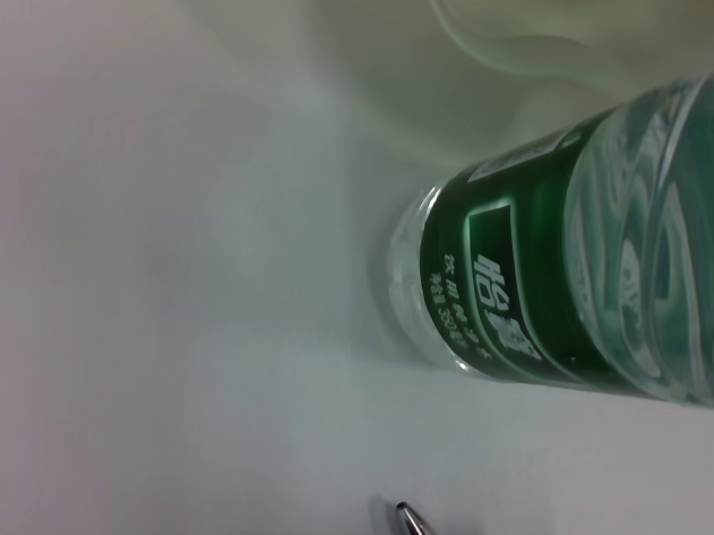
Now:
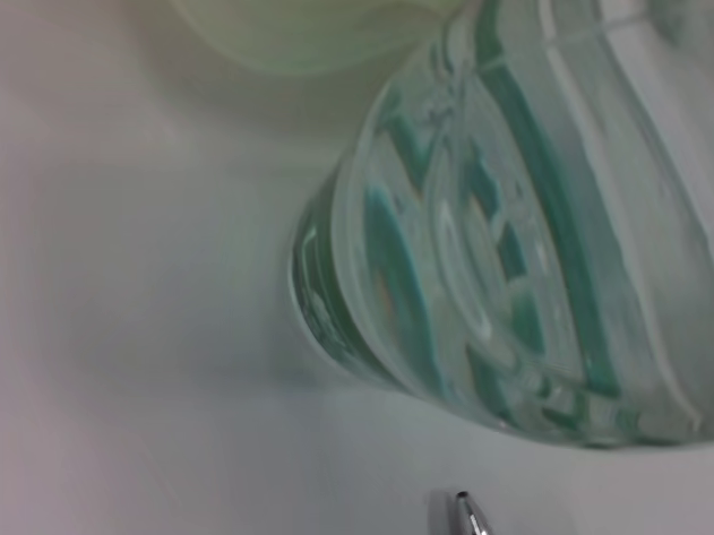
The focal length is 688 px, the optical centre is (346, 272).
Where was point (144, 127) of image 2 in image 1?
[292, 79]
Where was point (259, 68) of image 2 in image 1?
[400, 60]
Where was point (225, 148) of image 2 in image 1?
[356, 121]
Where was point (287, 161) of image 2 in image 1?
[405, 149]
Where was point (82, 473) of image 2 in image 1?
[160, 382]
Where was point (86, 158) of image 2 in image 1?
[235, 91]
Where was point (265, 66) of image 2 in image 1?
[405, 60]
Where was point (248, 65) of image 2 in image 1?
[392, 54]
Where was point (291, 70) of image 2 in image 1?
[426, 71]
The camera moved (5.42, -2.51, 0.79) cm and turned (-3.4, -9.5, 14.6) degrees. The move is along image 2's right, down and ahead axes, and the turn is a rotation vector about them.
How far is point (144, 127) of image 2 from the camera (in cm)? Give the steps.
Same point in image 1: (292, 79)
Lens distortion: small
Without the rotation = (292, 79) rotated by (3.4, 9.5, -14.6) degrees = (352, 41)
Parallax in x = 352 - 144 = 208 px
Pixels from centre = 352 - 346 = 6 px
Depth = (focal length · move right - pixels from centre · move ahead) / parallax = (688 · 5.42 - 6 · 0.79) / 208 = (3728.96 - 4.74) / 208 = 3724.22 / 208 = 17.9 cm
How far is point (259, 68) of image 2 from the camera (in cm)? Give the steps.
Same point in image 1: (400, 60)
Lens distortion: small
Without the rotation = (400, 60) rotated by (3.4, 9.5, -14.6) degrees = (455, -12)
Parallax in x = 455 - 259 = 196 px
Pixels from centre = 455 - 346 = 109 px
Depth = (focal length · move right - pixels from centre · move ahead) / parallax = (688 · 5.42 - 109 · 0.79) / 196 = (3728.96 - 86.11) / 196 = 3642.85 / 196 = 18.6 cm
